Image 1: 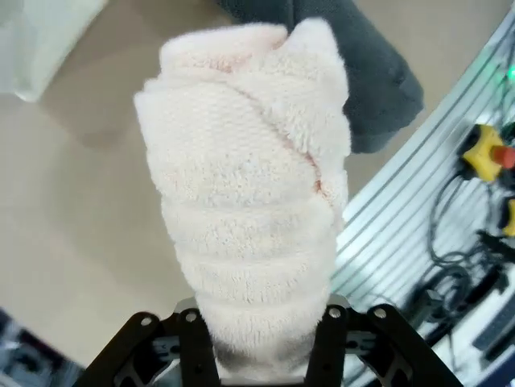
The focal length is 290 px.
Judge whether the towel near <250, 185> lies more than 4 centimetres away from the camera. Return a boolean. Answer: True
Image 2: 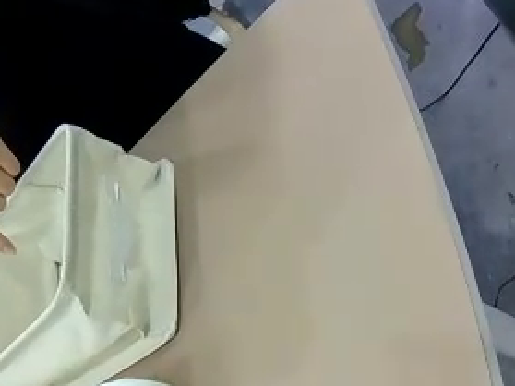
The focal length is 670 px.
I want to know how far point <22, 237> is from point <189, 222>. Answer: 28.3 centimetres.
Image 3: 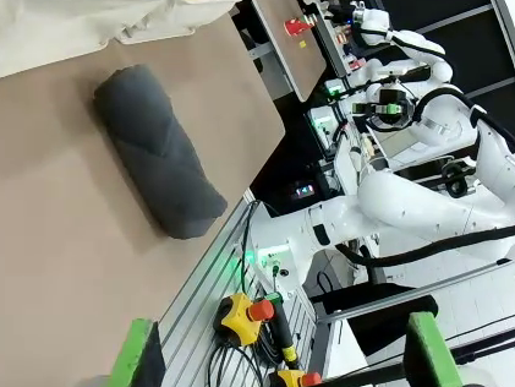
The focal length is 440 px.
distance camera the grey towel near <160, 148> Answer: 48.4 centimetres.
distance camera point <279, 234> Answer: 104.0 centimetres.
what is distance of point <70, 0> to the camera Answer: 31.3 centimetres.
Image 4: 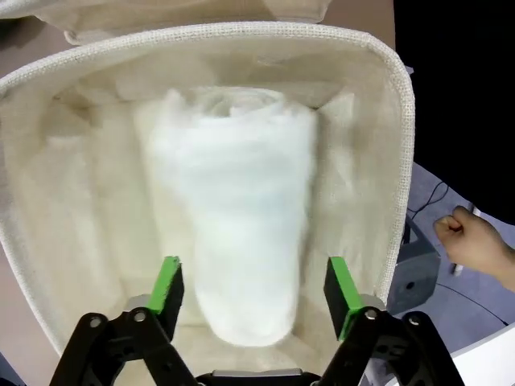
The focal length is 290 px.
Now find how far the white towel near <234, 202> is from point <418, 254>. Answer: 93.8 centimetres.
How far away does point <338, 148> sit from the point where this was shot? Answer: 21.4 centimetres.
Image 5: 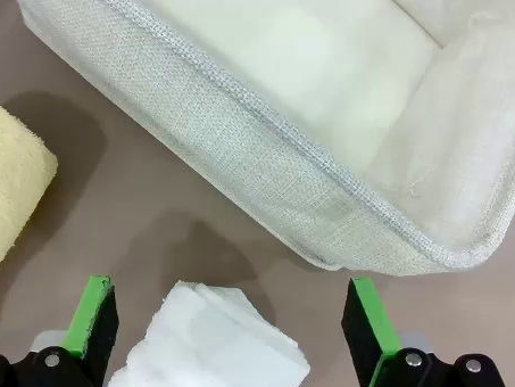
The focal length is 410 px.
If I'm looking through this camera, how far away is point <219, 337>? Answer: 18.4 centimetres.
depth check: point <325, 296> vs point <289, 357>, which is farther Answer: Point <325, 296>.
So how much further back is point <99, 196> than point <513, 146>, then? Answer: 5.7 centimetres.
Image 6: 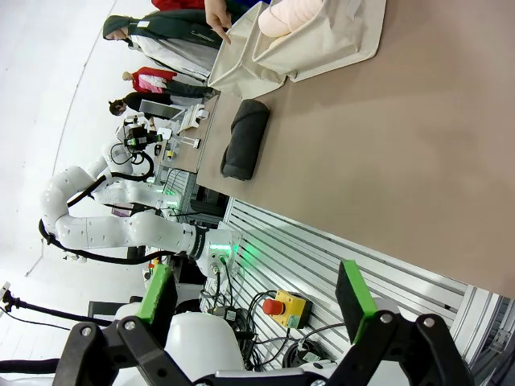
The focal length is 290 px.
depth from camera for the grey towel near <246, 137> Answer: 71.7 centimetres.
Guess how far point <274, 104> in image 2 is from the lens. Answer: 64.4 centimetres.
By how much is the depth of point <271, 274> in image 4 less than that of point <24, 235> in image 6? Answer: 295.2 centimetres.
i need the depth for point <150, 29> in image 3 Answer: 61.2 centimetres.
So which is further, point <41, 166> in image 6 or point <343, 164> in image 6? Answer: Point <41, 166> in image 6.
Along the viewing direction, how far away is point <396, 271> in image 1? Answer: 50.8 centimetres.
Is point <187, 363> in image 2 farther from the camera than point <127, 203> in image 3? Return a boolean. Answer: True
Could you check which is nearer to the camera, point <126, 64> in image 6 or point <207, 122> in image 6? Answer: Point <207, 122> in image 6.
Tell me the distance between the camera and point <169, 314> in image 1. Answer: 32.1 centimetres.
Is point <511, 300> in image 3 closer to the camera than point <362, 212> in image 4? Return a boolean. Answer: False
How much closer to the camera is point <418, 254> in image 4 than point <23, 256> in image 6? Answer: 228.4 centimetres.
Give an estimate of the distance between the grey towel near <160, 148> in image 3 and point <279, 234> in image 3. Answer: 59.6 centimetres.
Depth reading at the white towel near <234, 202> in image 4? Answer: 19.5 centimetres.
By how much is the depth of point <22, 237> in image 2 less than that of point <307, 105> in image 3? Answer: 140.2 centimetres.
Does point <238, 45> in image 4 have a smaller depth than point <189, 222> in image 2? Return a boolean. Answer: True
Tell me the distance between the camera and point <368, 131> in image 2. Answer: 53.4 centimetres.
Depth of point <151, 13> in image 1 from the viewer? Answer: 21.3 centimetres.
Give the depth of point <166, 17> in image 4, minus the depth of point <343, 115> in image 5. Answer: -8.7 centimetres.
